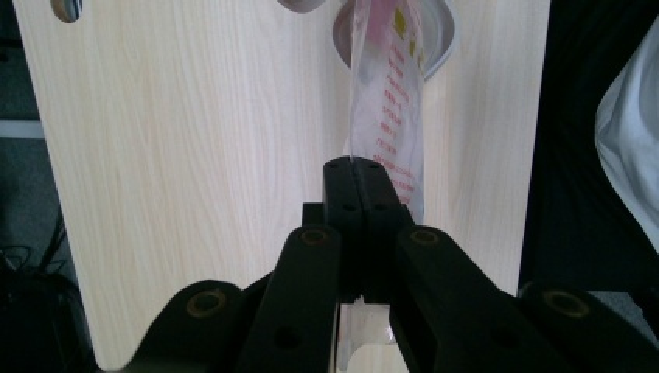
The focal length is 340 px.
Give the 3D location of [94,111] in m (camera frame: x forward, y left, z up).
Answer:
(0.424, 0.298, 0.096)

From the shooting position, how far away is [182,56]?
0.38 metres

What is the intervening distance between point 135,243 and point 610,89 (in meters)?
0.59

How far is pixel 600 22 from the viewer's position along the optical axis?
333mm

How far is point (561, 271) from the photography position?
0.39m

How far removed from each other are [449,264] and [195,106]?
0.38 m

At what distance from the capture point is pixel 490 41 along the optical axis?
0.975 feet

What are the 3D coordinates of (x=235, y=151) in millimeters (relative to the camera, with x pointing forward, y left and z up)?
(387, 108, 40)

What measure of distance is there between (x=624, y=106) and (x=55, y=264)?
72.29 inches

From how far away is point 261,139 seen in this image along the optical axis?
0.38m

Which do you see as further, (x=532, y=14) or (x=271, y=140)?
(x=271, y=140)

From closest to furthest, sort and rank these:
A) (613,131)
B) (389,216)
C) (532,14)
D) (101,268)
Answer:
(389,216) → (532,14) → (613,131) → (101,268)

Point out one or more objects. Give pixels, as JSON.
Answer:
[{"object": "bag", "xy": [389, 117]}]

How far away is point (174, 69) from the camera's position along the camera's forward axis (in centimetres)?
38.1

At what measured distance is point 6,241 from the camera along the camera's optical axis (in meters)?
1.45

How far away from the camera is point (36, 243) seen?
4.625ft

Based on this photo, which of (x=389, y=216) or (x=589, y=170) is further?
(x=589, y=170)

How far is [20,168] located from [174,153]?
4.599ft
